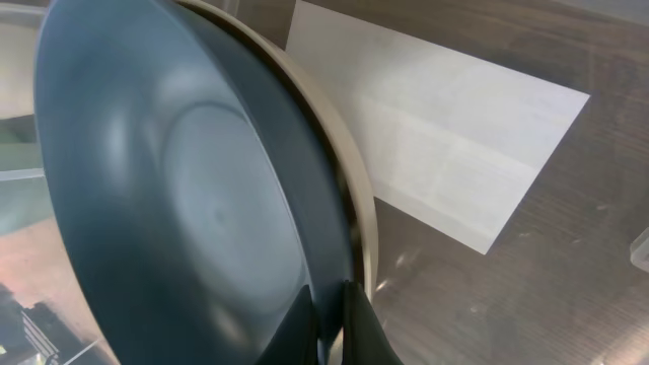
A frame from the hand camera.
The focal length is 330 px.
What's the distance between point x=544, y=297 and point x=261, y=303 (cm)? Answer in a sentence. The vector from point x=544, y=297 to point x=261, y=303 has a length of 13.8 cm.
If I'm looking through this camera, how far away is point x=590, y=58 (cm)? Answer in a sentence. Measured from the camera, point x=590, y=58 is 11.2 cm away.
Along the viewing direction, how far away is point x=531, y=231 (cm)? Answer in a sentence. By my estimate, point x=531, y=231 is 13.4 cm from the camera.
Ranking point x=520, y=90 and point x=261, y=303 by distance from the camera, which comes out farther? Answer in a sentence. Of point x=520, y=90 and point x=261, y=303, the one sitting further away is point x=261, y=303.
